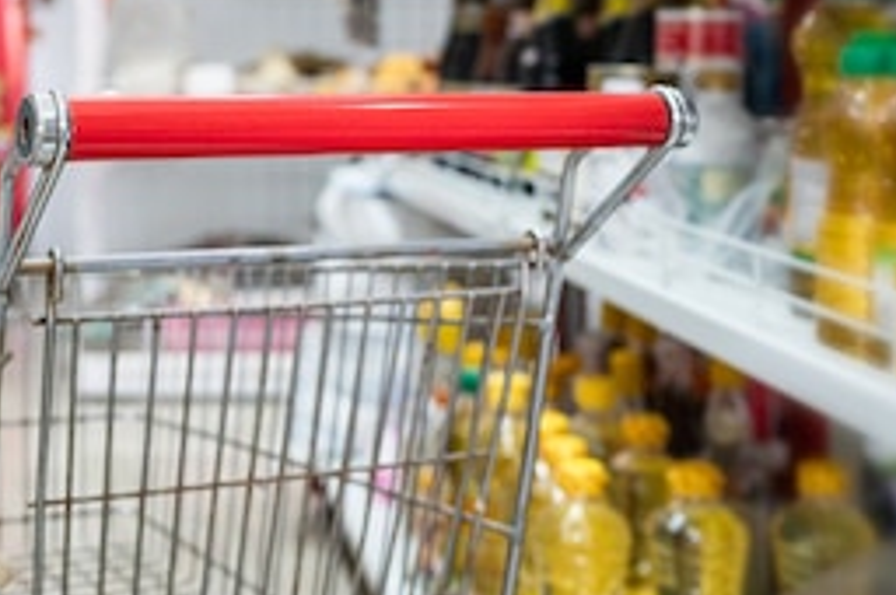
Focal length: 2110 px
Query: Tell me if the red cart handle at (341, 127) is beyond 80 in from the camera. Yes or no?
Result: No.
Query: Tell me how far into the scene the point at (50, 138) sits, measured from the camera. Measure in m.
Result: 1.486
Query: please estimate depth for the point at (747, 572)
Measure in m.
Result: 2.291
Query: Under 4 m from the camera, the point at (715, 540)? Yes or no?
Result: Yes.
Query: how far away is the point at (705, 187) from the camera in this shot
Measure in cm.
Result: 221.6
